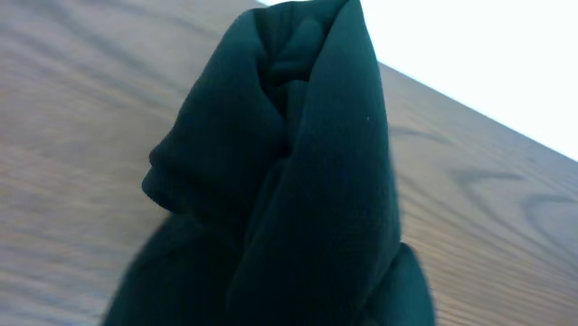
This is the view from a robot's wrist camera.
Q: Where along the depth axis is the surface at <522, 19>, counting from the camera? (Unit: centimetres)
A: 24.2 centimetres.
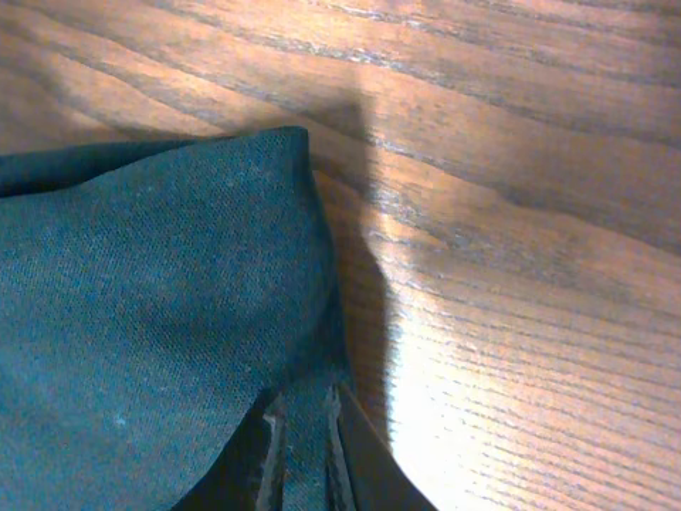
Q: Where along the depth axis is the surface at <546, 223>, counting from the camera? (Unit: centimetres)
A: 14.9 centimetres.
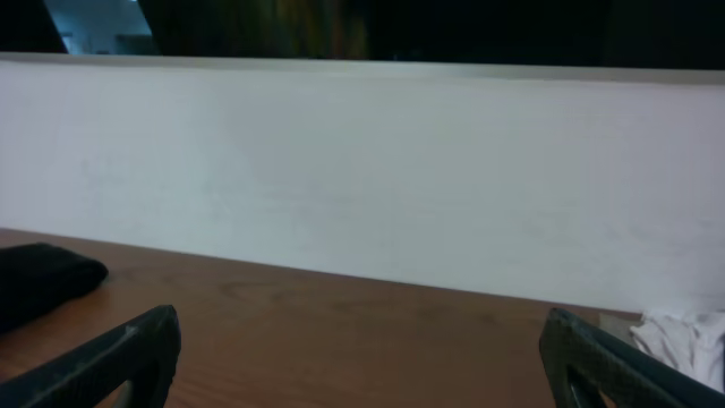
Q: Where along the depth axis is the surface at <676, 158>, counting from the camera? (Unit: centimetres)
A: 52.5 centimetres.
